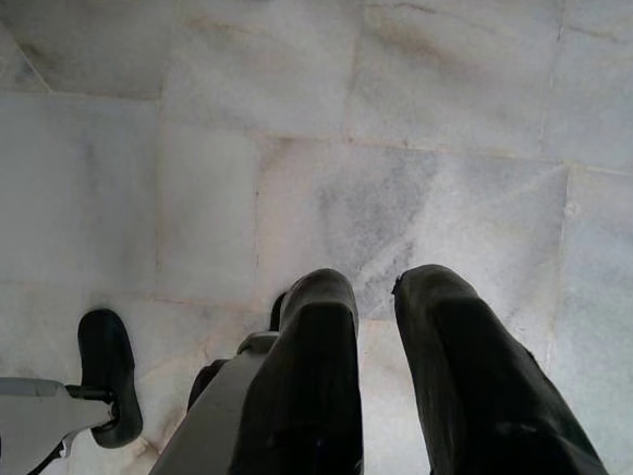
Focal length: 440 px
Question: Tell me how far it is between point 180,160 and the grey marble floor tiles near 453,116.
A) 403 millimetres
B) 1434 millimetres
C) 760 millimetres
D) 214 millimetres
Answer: A) 403 millimetres

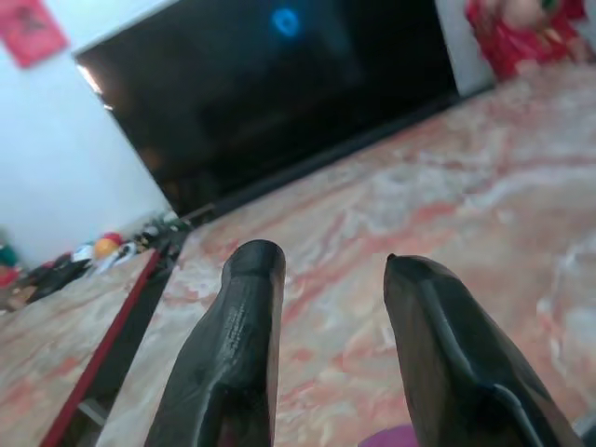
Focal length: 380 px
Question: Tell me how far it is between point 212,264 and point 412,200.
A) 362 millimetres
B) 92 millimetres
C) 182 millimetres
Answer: A) 362 millimetres

